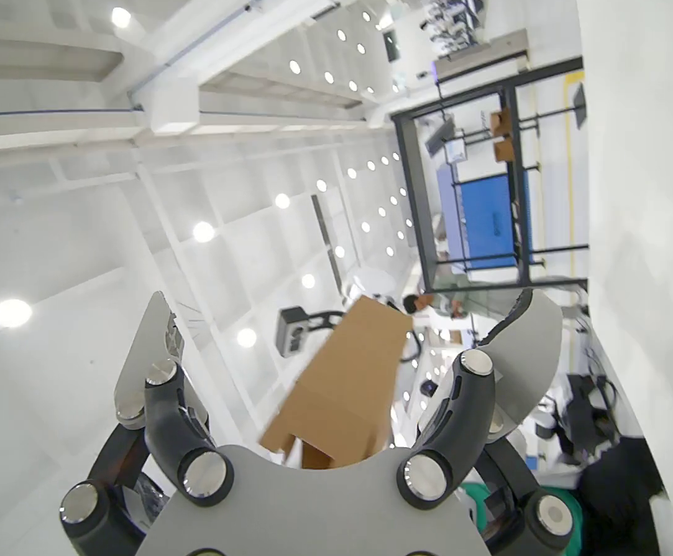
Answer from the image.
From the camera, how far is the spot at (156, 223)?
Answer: The depth is 3.18 m.
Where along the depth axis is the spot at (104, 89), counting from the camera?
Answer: That's 2.88 m.
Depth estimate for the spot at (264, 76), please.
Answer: Somewhere near 3.85 m.
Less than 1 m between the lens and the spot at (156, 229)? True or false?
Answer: false
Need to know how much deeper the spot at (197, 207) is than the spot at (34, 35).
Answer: Just about 1.39 m.
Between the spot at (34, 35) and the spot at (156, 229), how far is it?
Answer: roughly 1.90 m
